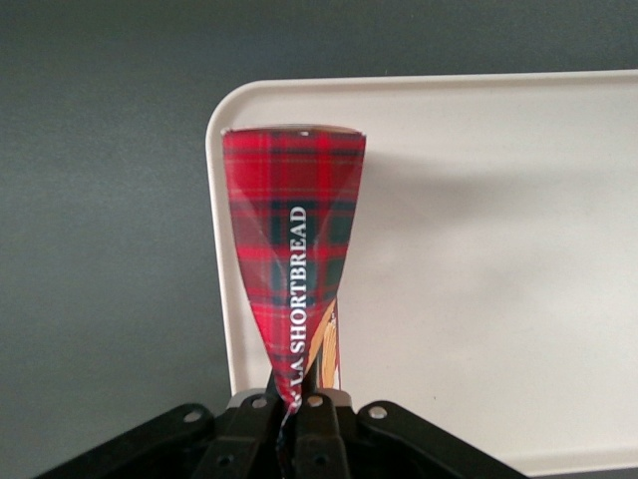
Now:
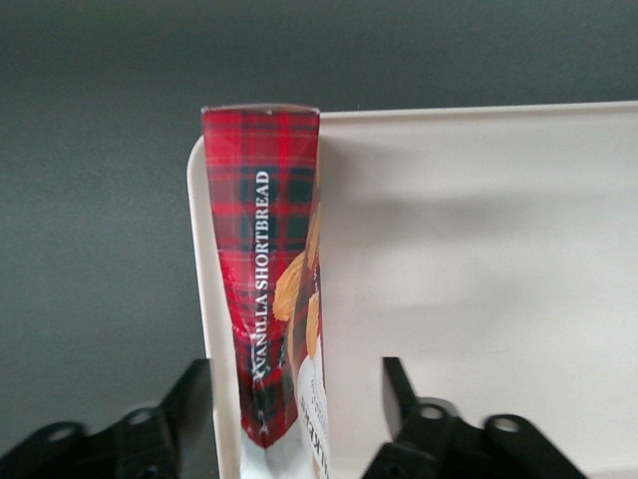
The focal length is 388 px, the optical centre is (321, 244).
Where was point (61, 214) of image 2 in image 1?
[73, 184]
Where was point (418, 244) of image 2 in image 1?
[444, 220]
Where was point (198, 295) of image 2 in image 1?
[216, 270]
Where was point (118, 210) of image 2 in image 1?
[132, 180]
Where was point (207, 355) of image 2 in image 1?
[226, 331]
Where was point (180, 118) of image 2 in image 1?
[198, 82]
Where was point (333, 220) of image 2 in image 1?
hidden
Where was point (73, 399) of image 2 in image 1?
[89, 374]
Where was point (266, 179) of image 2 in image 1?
moved
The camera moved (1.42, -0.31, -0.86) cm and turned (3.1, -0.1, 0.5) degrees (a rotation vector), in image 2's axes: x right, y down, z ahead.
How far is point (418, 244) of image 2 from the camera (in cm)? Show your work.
Same point in image 1: (444, 220)
Lens distortion: small
Without the rotation = (444, 220) rotated by (-3.1, 0.1, -0.5) degrees = (444, 240)
Disparity in x = 444 - 418 = 26 px
Pixels from centre = 444 - 321 = 123 px
Depth = (focal length · move right - pixels from centre · move ahead) / disparity = (388 · 1.42 - 123 · (-0.86)) / 26 = (550.96 - (-105.78)) / 26 = 656.74 / 26 = 25.3 cm
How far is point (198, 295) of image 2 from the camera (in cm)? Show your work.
Same point in image 1: (216, 270)
Lens distortion: small
Without the rotation = (216, 270) rotated by (-3.1, 0.1, -0.5) degrees = (217, 292)
Disparity in x = 217 - 198 = 19 px
Pixels from centre = 217 - 321 = -104 px
Depth = (focal length · move right - pixels from centre · move ahead) / disparity = (388 · 1.42 - (-104) · (-0.86)) / 19 = (550.96 - 89.44) / 19 = 461.52 / 19 = 24.3 cm
